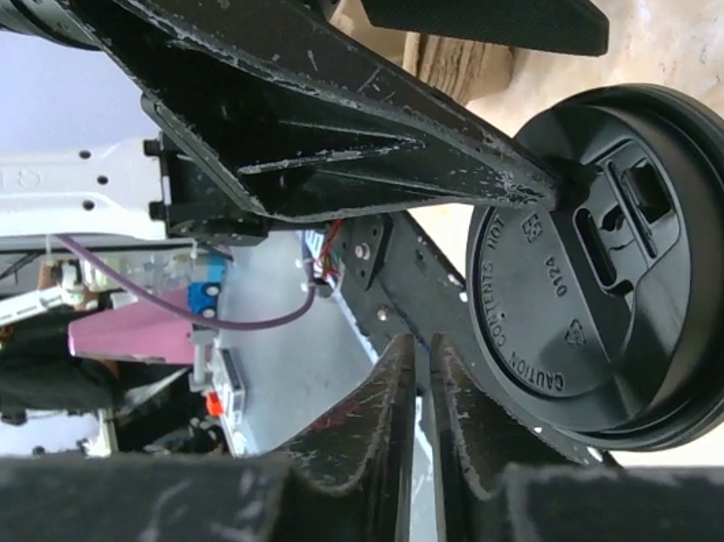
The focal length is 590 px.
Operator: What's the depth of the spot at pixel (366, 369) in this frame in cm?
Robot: 50.3
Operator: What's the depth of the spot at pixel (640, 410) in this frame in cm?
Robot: 11.9
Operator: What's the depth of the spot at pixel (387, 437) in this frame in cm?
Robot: 8.3
